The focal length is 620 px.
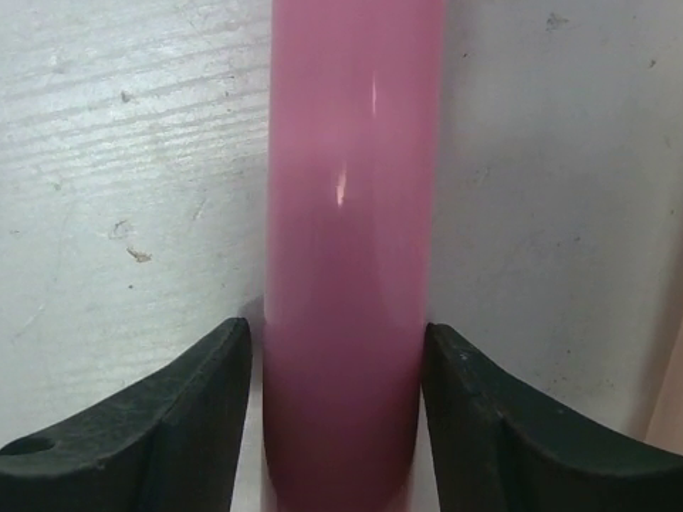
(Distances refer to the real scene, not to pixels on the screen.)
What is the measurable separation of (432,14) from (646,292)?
85mm

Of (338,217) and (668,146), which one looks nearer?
(338,217)

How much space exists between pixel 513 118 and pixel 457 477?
0.254 feet

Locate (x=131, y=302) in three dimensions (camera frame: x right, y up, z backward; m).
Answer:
(-0.051, -0.011, -0.150)

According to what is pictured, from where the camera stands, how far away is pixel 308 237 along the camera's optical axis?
0.383ft

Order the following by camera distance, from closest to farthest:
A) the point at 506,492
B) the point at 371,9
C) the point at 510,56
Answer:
the point at 506,492, the point at 371,9, the point at 510,56

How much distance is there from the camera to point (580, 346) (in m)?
0.151

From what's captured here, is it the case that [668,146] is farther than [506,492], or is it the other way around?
[668,146]

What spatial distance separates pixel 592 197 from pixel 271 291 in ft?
0.250

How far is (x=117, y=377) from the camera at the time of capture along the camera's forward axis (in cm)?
15.6

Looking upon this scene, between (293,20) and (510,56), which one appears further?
(510,56)

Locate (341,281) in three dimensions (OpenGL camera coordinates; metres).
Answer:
(0.000, -0.005, -0.117)

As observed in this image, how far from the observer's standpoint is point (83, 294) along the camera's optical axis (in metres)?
0.150

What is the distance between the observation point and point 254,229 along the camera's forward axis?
0.144 meters

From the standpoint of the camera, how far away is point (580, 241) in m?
0.144

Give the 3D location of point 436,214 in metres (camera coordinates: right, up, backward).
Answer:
(0.022, 0.009, -0.143)

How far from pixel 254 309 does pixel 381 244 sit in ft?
0.152

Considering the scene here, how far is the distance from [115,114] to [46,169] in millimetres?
21

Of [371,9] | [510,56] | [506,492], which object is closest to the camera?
[506,492]

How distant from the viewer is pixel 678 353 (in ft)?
0.447

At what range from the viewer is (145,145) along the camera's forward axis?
0.139m

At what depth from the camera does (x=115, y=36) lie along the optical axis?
0.133 meters

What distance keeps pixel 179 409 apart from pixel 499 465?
0.046 meters
